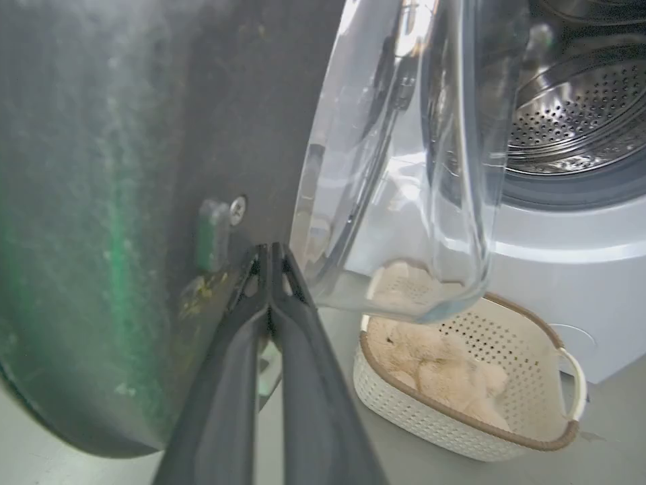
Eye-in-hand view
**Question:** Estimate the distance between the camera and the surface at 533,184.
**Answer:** The surface at 533,184 lies at roughly 20.1 inches from the camera.

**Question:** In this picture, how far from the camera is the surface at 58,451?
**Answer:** The distance between the lens and the surface at 58,451 is 17.2 inches.

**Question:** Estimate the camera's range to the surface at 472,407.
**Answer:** By my estimate, the surface at 472,407 is 19.9 inches from the camera.

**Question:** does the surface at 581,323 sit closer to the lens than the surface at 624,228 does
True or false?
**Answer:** False.

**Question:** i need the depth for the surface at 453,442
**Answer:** The z-distance from the camera to the surface at 453,442 is 19.7 inches.

